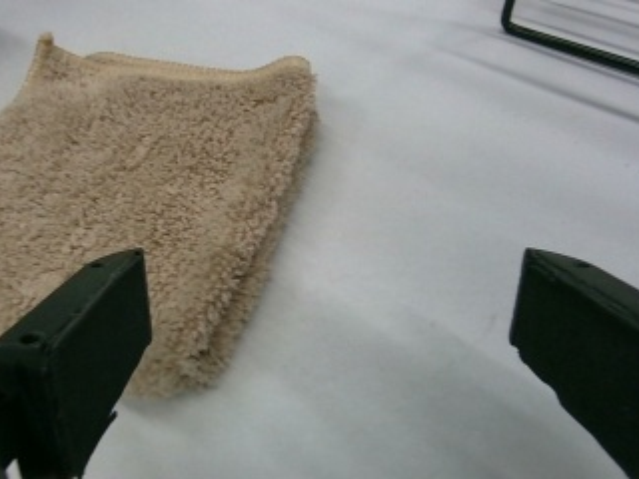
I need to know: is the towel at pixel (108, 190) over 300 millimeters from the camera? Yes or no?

no

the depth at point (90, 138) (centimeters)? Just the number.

16.2

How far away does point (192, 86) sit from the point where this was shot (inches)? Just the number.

6.9

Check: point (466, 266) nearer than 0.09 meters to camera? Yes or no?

no

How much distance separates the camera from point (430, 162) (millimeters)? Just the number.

165

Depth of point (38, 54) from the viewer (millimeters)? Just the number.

190

